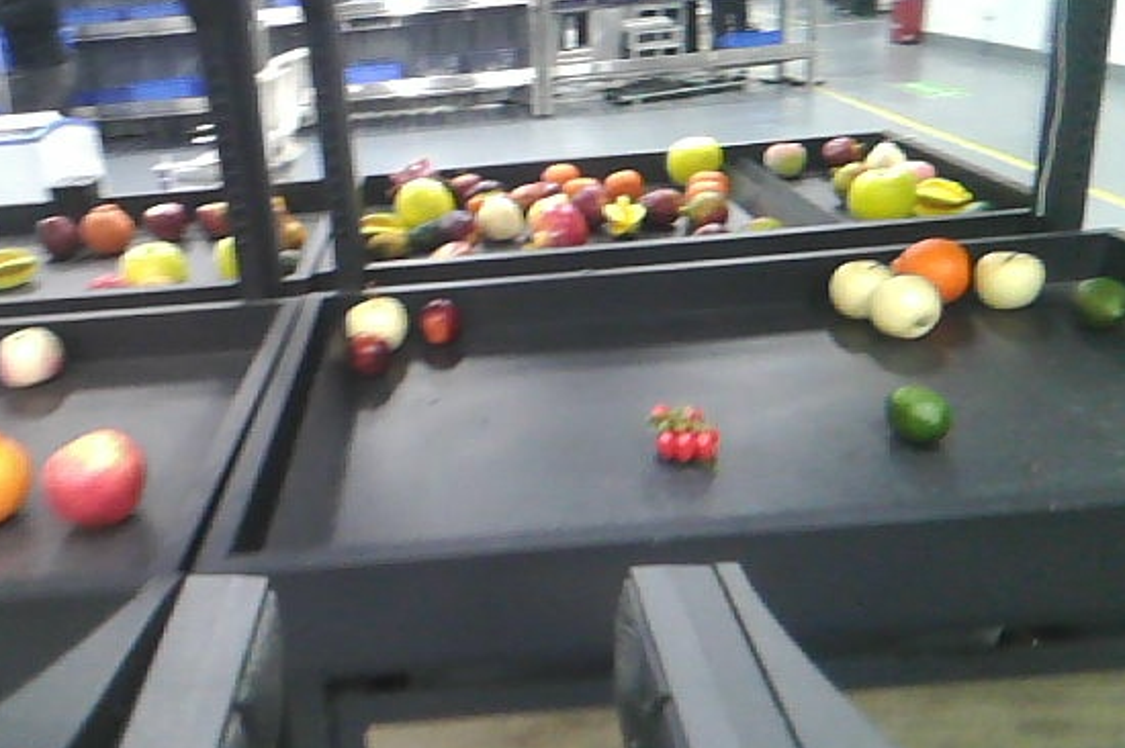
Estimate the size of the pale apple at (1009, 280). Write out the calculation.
True size ≈ 7.5 cm
Endpoints: (1009, 252), (1009, 309)
Size in the image = 309 − 252 = 57 px
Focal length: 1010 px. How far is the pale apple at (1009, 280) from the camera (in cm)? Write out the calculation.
Depth = focal length × true size ÷ size in the image = 1010 × 7.5 ÷ 57 = 132.9 cm
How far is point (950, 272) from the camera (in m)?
1.347
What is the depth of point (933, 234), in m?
1.532
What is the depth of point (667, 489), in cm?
98.7
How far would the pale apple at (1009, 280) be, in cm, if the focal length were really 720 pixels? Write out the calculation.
Depth = focal length × true size ÷ size in the image = 720 × 7.5 ÷ 57 = 94.7 cm
